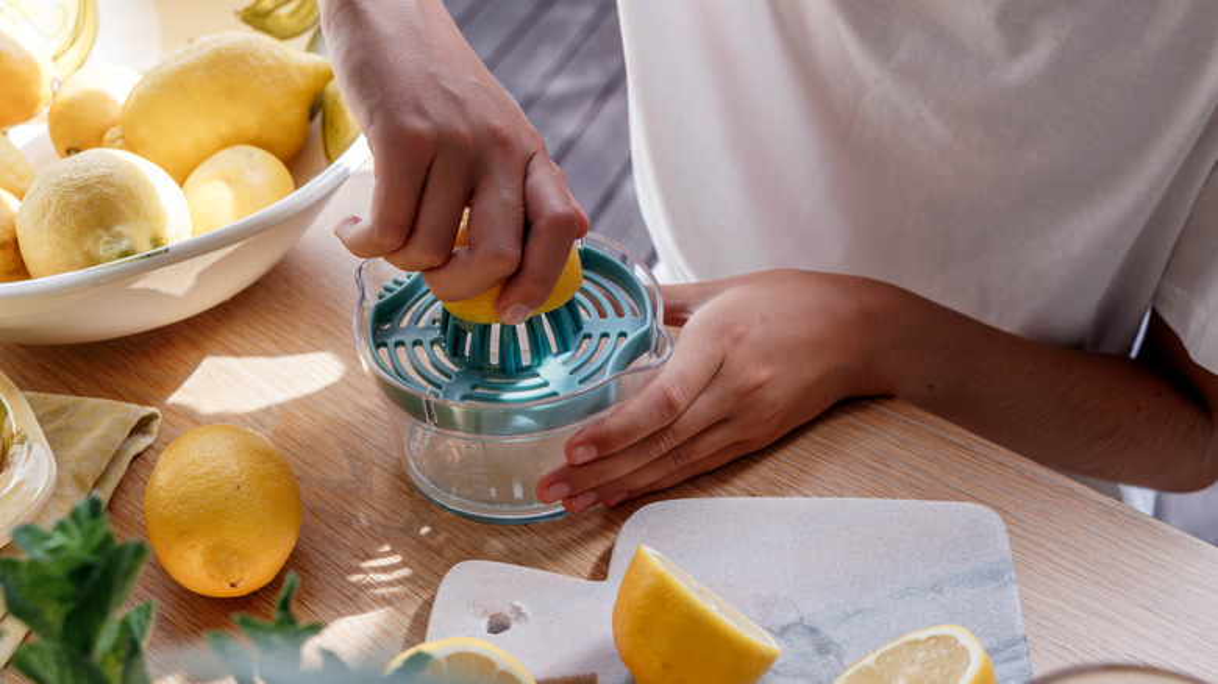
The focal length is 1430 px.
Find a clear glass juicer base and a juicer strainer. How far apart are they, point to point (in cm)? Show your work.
Clear glass juicer base: at (495, 455), depth: about 59.1 cm
Juicer strainer: at (505, 378), depth: about 58.1 cm
Gap across the image: about 3.2 cm
Depth gap = 59.1 - 58.1 = 1.0 cm
Straight-line distance = sqrt(gap across the image^2 + depth gap^2) = sqrt(3.2^2 + 1.0^2) = 3.4 cm
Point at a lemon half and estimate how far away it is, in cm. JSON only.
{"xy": [492, 294], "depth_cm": 56.0}
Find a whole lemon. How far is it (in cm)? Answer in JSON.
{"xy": [224, 100], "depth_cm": 64.9}
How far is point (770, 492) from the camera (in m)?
0.607
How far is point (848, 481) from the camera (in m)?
0.605
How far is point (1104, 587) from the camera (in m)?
0.557
